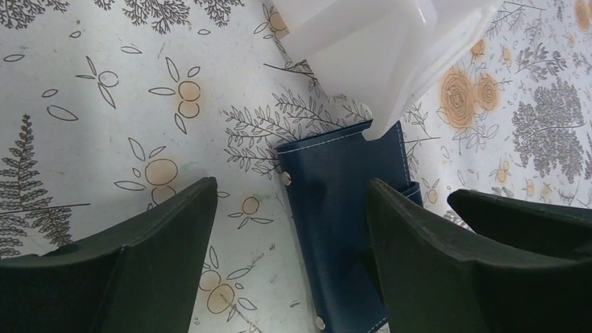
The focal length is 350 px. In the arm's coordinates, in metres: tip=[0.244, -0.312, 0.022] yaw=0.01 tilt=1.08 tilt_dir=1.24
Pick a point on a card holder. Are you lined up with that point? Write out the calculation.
Card holder: pixel (331, 163)
Where the gripper would land if it went straight down: (268, 185)
Offset right in the picture ≈ 0.025 m
Offset up in the picture ≈ 0.011 m
Picture right, in the arm's axes = (cos(yaw), sin(yaw)) = (cos(0.01), sin(0.01)) = (1.000, 0.010)
Picture up, in the arm's axes = (-sin(yaw), cos(yaw)) = (-0.010, 1.000)
Move = offset right * picture right + offset up * picture up = 0.025 * (1.000, 0.010) + 0.011 * (-0.010, 1.000) = (0.025, 0.011) m
Target = tip + move = (0.244, -0.312) + (0.025, 0.011) = (0.269, -0.301) m
Distance to move = sqrt(0.025^2 + 0.011^2) = 0.027 m
Lined up (within 0.02 m)? 0.027 >= 0.02, so no
